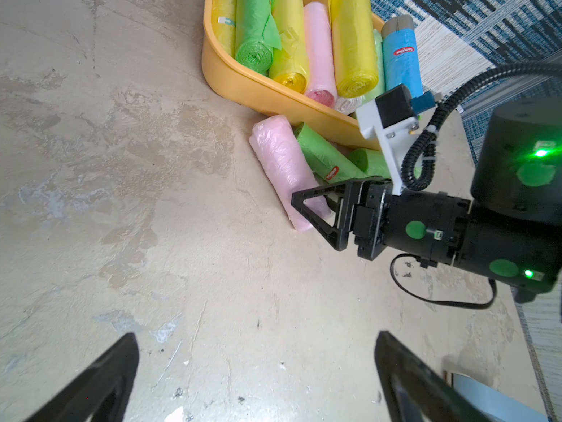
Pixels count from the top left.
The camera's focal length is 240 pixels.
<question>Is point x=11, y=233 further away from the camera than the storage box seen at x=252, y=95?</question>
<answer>No</answer>
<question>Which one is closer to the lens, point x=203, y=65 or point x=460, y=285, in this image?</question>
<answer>Point x=203, y=65</answer>
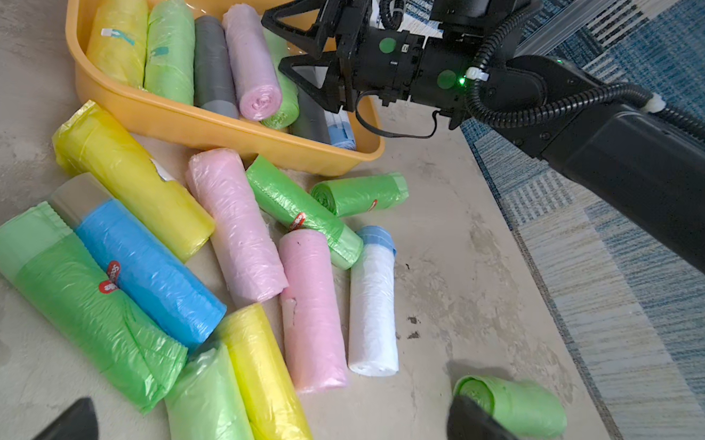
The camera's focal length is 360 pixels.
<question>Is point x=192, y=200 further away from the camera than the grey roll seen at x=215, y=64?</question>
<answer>No</answer>
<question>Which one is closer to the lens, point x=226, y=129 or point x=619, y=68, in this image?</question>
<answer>Point x=226, y=129</answer>
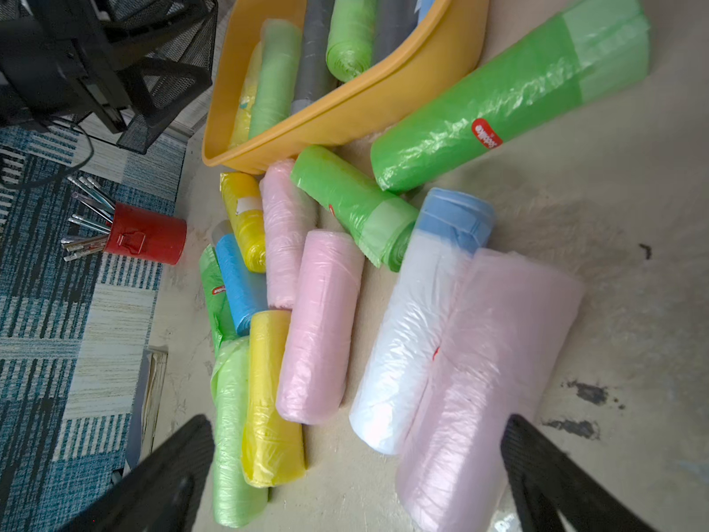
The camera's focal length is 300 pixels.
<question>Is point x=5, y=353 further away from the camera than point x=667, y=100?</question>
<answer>Yes</answer>
